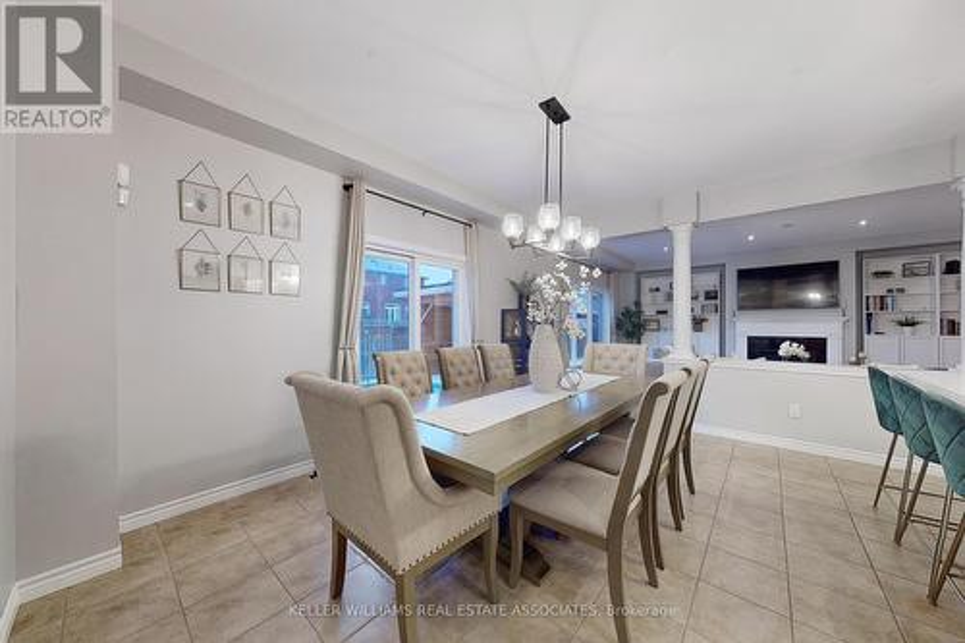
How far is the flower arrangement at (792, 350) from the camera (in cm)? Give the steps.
Opposite edges: (777, 352), (810, 354)
Actual span: about 35.6 cm
Span in pixels = sqrt((810 - 777)^2 + (354 - 352)^2) = 33 px
Focal length: about 370 px
Distance = focal length * actual span / span in pixels = 370 * 35.6 / 33 = 399.2 cm
